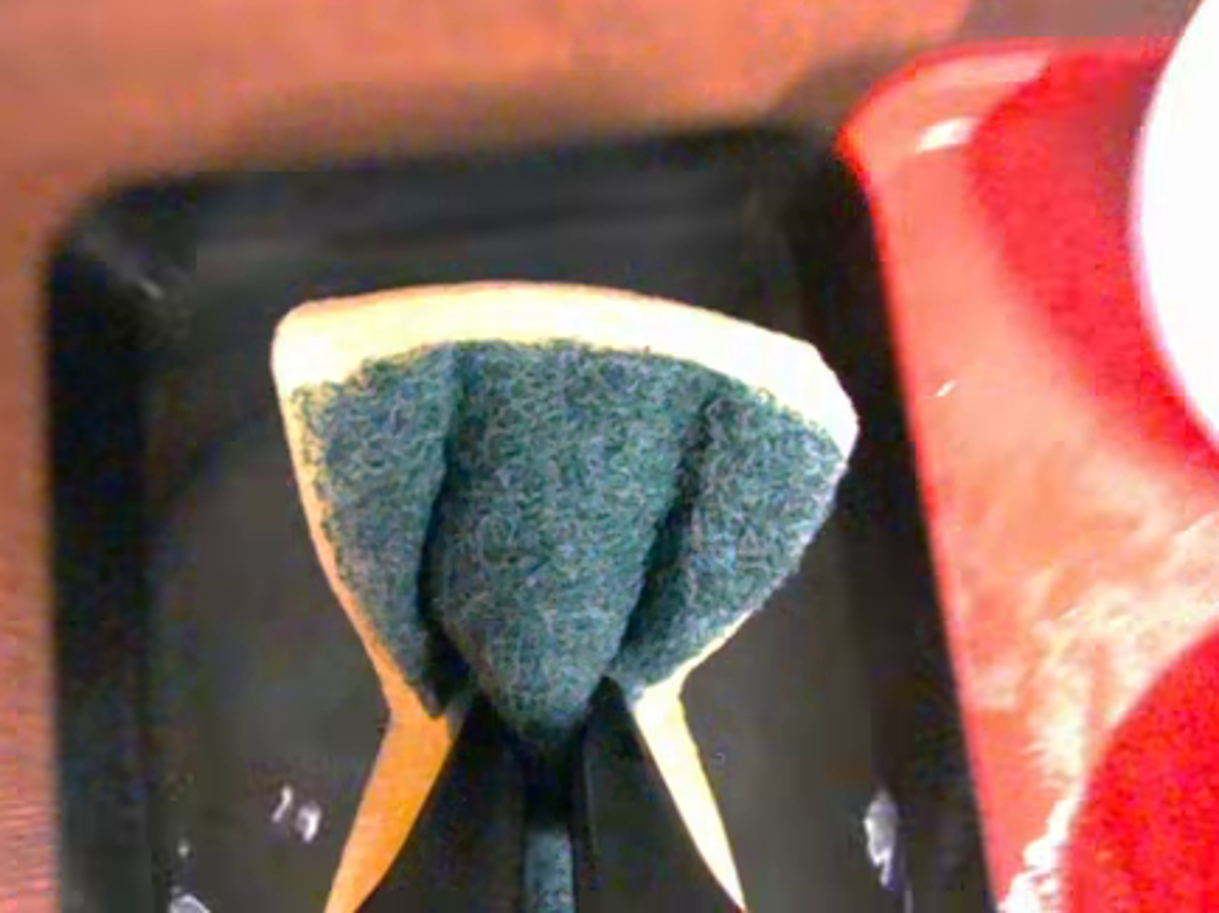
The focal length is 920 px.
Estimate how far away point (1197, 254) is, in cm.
23.4
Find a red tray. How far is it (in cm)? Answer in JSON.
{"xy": [1164, 619], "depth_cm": 23.5}
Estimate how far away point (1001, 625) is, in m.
0.23
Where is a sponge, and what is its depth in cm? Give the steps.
Position in the image: (571, 445)
Opposite edges: (309, 516), (799, 558)
Span in the image = √((799 - 309)² + (558 - 516)²) = 492 px
True span ≈ 4.4 cm
Depth = focal length · true span / span in the image = 920 · 4.4 / 492 = 8.2 cm
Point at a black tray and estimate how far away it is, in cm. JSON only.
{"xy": [223, 714], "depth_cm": 22.1}
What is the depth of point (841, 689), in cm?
22.5
